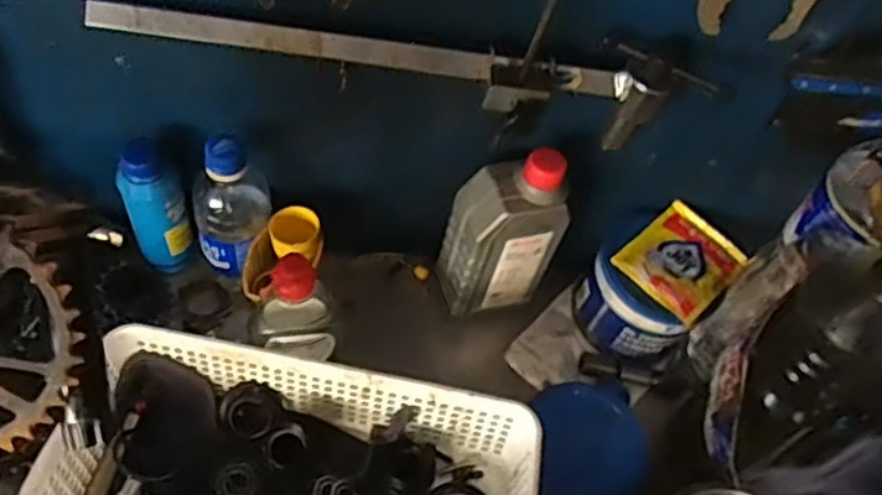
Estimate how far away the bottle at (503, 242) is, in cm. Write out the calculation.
Edges: (536, 148), (490, 309)
Physical size ~ 14.0 cm
Size in pixels = sqrt((536 - 490)**2 + (309 - 148)**2) = 167 px
Focal length ~ 760 px
Depth = focal length * physical size / size in pixels = 760 * 14.0 / 167 = 63.7 cm
